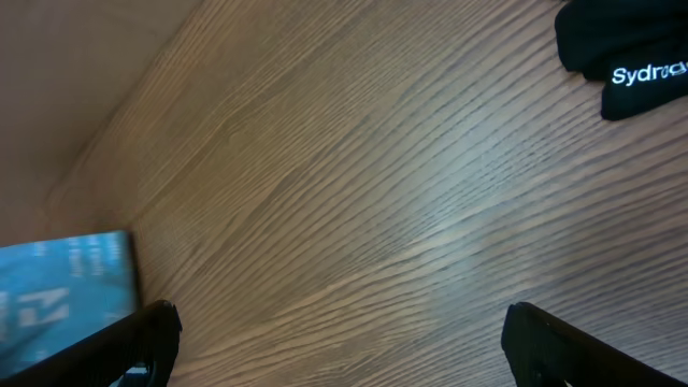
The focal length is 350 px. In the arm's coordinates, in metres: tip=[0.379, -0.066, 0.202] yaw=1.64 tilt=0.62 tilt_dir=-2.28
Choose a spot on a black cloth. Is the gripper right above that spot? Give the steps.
Black cloth: at (621, 37)
Where the gripper would land: (460, 234)
Error right in the image ≈ 0.097 m
Error up in the image ≈ 0.127 m
Image right, in the arm's axes = (cos(yaw), sin(yaw)) = (cos(1.64), sin(1.64)) = (-0.069, 0.998)
Image up, in the arm's axes = (-sin(yaw), cos(yaw)) = (-0.998, -0.069)
Move = error right × image right + error up × image up = 0.097 × (-0.069, 0.998) + 0.127 × (-0.998, -0.069) = (-0.133, 0.088) m
Goal = tip + move = (0.379, -0.066) + (-0.133, 0.088) = (0.246, 0.022) m
Length of the move = √((-0.133)² + 0.088²) = 0.159 m
Lined up (within 0.02 m)? 0.159 ≥ 0.02, so no
